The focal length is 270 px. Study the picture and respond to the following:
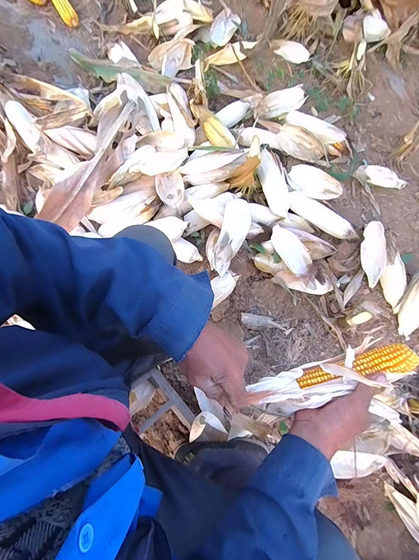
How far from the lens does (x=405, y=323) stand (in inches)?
31.33

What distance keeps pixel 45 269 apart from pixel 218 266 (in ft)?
1.665

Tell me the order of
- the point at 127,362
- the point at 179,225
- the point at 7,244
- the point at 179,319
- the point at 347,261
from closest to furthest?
the point at 7,244, the point at 179,319, the point at 127,362, the point at 179,225, the point at 347,261

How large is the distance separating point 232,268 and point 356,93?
84.7 centimetres

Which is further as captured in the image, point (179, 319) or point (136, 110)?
point (136, 110)

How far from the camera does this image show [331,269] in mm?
838

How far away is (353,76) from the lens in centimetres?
97.9

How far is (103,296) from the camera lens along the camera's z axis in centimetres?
30.4

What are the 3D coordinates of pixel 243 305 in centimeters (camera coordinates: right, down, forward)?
(10.0, 7.6, 79.9)

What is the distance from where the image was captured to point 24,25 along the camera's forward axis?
3.423 feet

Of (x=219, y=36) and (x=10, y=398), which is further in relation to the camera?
(x=219, y=36)

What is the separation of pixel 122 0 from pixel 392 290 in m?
1.456

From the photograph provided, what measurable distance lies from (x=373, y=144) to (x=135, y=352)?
111.0 cm

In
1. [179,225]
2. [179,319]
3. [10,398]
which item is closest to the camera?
[10,398]

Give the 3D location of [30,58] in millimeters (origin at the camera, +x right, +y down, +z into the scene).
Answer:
(-683, -842, 1021)

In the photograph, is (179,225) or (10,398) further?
(179,225)

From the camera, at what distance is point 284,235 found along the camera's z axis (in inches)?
30.45

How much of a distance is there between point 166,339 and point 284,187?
643 millimetres

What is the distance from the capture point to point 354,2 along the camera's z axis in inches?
41.08

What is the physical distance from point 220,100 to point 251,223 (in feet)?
1.725

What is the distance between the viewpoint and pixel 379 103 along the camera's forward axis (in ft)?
3.374

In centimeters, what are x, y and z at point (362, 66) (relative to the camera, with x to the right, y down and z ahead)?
(55.2, -77.0, 96.8)

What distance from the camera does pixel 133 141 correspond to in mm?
881
